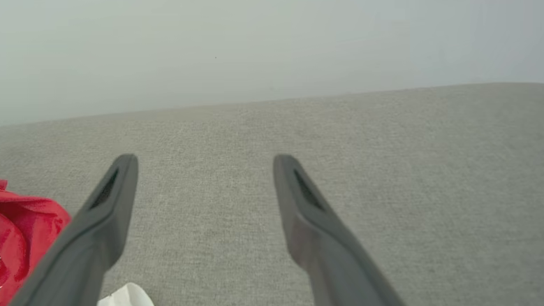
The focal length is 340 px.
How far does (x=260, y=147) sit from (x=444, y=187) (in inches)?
6.44

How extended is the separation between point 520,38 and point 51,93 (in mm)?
820

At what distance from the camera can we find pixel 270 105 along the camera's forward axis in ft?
1.485

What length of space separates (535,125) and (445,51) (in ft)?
0.839

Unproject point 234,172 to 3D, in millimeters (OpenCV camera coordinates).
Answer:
(-37, 19, 330)

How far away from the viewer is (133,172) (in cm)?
9.4

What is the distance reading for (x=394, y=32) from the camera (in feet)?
1.884

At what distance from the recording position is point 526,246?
0.862 ft

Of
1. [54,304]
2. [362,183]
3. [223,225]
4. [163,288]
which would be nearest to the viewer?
[54,304]

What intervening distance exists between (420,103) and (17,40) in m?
0.665

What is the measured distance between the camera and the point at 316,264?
0.081 meters

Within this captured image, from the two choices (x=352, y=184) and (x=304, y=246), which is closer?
(x=304, y=246)

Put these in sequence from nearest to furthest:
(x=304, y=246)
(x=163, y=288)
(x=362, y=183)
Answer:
1. (x=304, y=246)
2. (x=163, y=288)
3. (x=362, y=183)

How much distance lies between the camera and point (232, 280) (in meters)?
0.240

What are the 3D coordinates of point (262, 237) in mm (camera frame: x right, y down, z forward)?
(-8, 65, 268)

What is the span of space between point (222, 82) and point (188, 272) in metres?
0.427

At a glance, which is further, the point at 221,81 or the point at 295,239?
the point at 221,81

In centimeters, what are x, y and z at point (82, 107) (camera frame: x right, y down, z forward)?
(-38.3, -9.2, 63.3)

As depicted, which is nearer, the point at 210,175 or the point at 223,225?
the point at 223,225

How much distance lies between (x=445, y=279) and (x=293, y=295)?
0.320ft

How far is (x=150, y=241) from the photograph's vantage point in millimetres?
266

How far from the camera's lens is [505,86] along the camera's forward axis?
1.530 ft

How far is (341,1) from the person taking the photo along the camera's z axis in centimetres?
54.1
